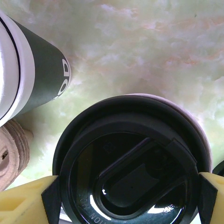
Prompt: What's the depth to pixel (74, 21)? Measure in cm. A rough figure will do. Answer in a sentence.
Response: In camera coordinates, pixel (74, 21) has a depth of 21 cm.

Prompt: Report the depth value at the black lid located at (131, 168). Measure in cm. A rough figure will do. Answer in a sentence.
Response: From the viewpoint of this photo, the black lid located at (131, 168) is 9 cm away.

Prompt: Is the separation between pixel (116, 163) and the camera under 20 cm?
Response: Yes

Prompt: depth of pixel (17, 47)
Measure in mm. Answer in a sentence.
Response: The camera sees pixel (17, 47) at a depth of 110 mm.

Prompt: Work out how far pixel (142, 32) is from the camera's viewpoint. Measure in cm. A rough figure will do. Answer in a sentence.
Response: The depth of pixel (142, 32) is 20 cm.

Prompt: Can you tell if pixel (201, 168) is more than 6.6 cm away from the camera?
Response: Yes

